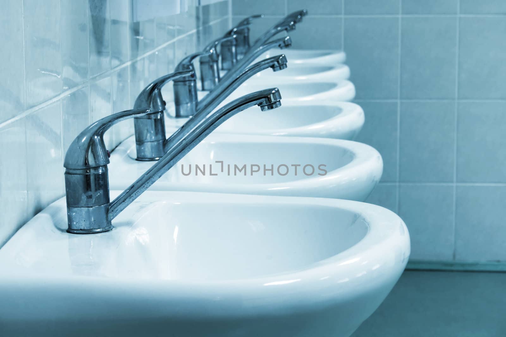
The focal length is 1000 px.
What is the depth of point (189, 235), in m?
1.19
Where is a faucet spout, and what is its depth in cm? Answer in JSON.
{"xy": [192, 141], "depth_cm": 108.6}
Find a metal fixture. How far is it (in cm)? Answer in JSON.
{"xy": [97, 160], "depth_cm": 109.3}
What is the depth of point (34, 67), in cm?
109.4
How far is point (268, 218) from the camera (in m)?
1.17
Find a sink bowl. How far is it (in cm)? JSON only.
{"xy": [256, 154], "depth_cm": 154.0}
